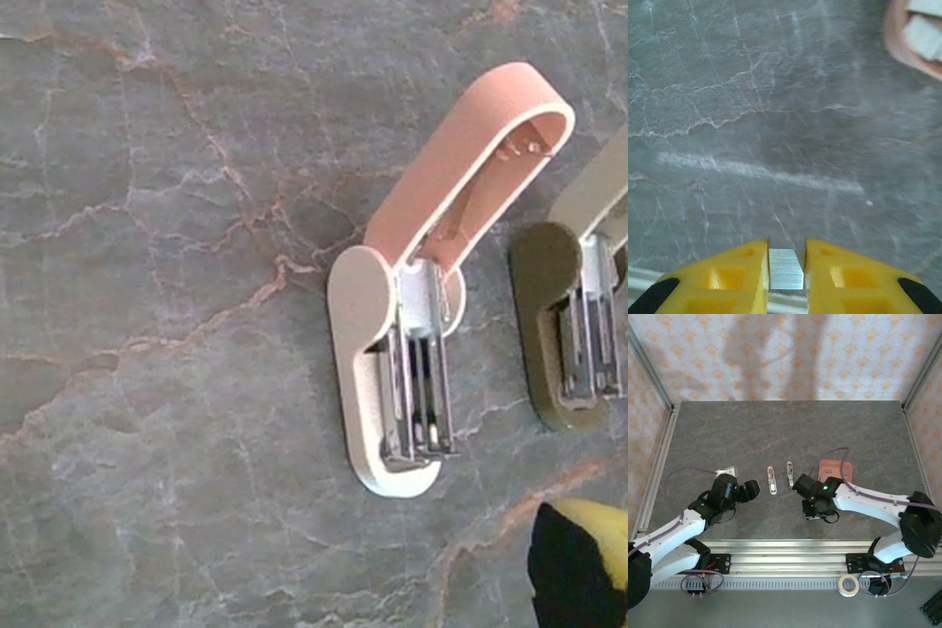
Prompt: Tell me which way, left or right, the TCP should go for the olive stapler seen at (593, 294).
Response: right

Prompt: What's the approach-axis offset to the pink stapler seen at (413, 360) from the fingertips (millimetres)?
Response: 96

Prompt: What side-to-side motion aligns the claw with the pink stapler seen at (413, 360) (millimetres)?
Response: 44 right

